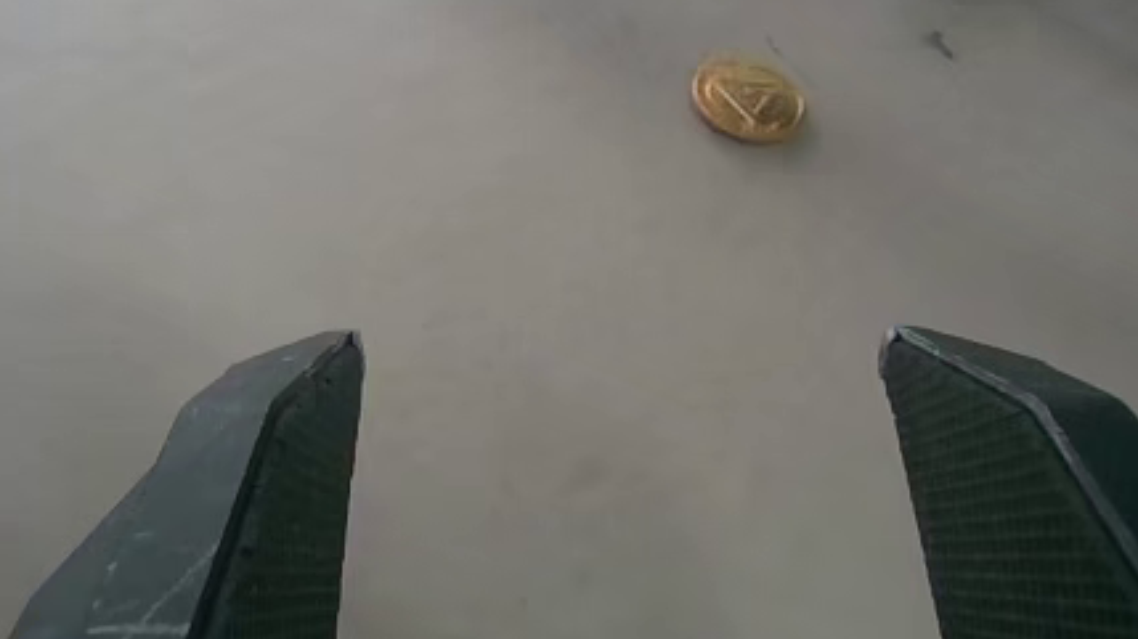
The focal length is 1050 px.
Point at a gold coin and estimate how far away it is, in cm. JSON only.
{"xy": [749, 102], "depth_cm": 20.9}
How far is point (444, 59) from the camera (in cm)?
21.2
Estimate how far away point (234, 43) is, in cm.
20.9
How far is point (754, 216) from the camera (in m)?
0.196
